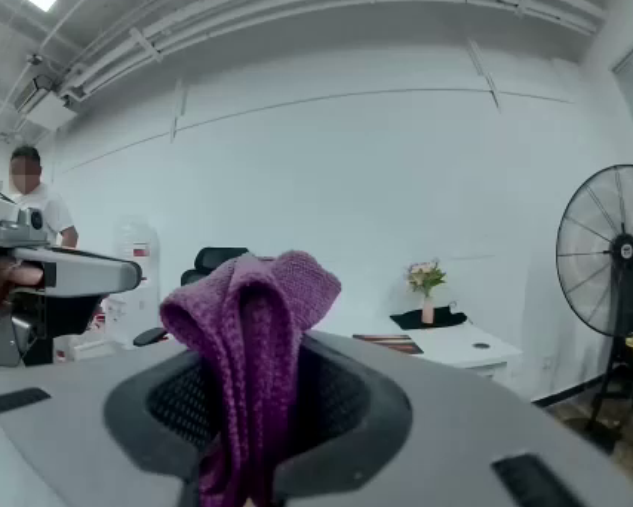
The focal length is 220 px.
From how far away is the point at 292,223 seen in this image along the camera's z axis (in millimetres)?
1340

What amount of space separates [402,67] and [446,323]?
5.329 feet

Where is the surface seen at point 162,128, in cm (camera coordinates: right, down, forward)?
(-132.7, -108.4, 146.0)

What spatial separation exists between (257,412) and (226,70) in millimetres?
2195

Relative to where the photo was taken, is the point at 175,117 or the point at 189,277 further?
the point at 175,117

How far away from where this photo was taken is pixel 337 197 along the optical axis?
4.296 feet

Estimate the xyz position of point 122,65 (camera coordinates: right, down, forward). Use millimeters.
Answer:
(-1643, -1620, 1059)

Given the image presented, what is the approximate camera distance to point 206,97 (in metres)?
1.42

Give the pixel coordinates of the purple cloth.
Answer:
(249,317)

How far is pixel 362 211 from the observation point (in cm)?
129.4

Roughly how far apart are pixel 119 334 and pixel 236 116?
183.2 centimetres

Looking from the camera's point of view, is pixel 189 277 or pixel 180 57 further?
pixel 180 57

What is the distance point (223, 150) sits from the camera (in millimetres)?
1394

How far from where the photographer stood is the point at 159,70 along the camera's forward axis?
1.49 metres

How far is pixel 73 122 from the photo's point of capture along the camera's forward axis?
169.0 cm

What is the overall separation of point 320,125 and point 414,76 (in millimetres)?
773

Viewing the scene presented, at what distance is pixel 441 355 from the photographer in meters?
0.75

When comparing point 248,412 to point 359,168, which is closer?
point 248,412
